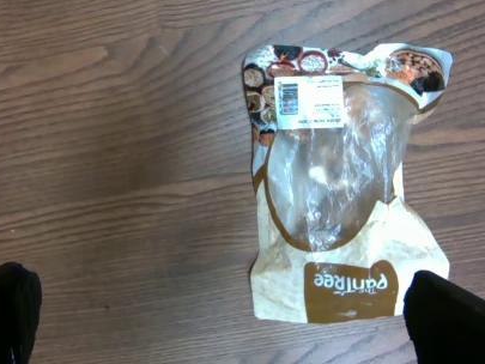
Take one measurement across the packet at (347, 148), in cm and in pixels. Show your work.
Actual size ~ 20.6 cm
Edges: (347, 52), (349, 320)
Size in the image = sqrt((349 - 347)**2 + (320 - 52)**2) = 268 px
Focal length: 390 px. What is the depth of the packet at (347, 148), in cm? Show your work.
Depth = focal length * actual size / size in the image = 390 * 20.6 / 268 = 30.0 cm
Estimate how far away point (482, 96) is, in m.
0.315
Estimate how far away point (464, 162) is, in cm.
31.9
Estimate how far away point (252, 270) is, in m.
0.330
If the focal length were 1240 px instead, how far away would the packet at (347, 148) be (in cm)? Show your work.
Depth = focal length * actual size / size in the image = 1240 * 20.6 / 268 = 95.3 cm
